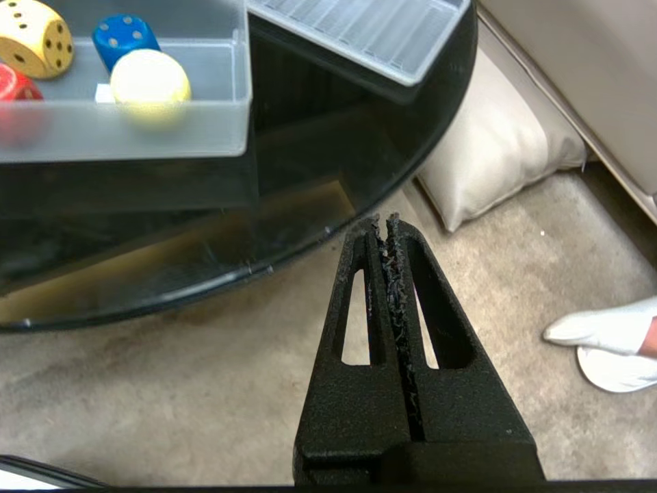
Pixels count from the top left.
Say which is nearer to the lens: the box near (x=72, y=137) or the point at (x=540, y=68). box near (x=72, y=137)
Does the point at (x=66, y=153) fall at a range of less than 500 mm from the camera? yes
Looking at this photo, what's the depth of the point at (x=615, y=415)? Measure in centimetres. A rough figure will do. 74
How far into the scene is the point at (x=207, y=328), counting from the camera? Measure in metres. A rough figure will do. 0.74
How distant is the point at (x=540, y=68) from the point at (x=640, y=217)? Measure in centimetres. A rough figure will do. 39
